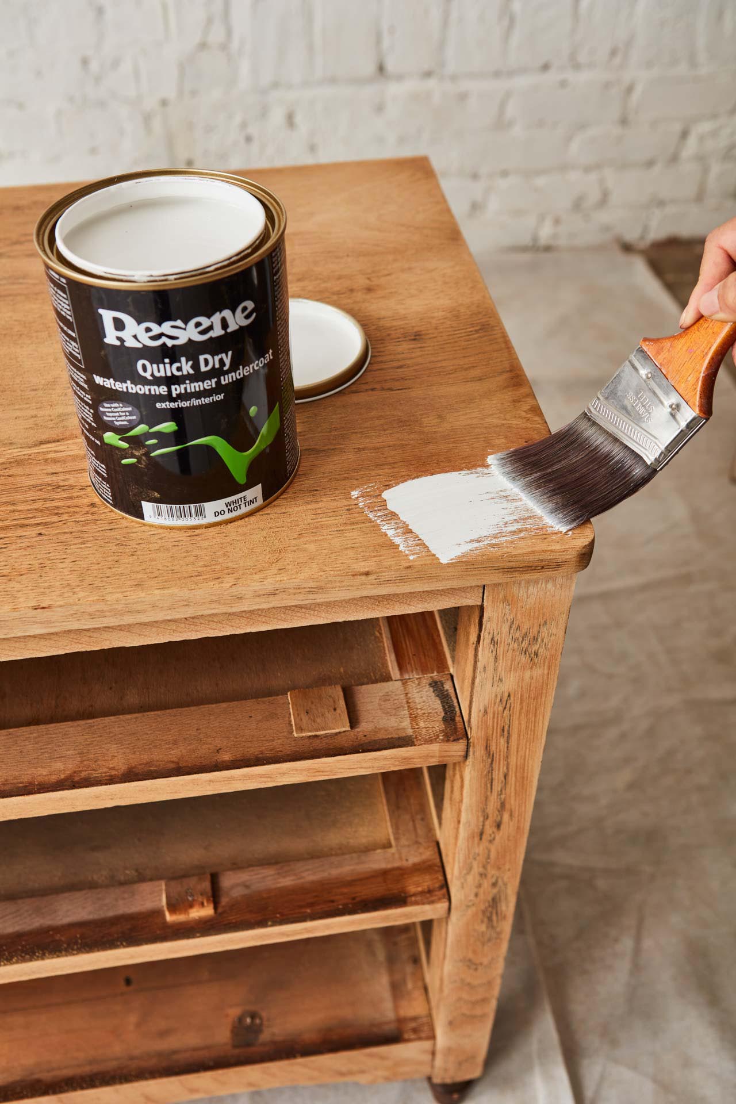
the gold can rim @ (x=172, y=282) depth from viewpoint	589 millimeters
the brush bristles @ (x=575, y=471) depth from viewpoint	686 millimeters
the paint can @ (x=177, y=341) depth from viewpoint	604 millimeters
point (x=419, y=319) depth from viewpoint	829 millimeters
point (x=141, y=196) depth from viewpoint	658 millimeters
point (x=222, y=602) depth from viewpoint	647 millimeters
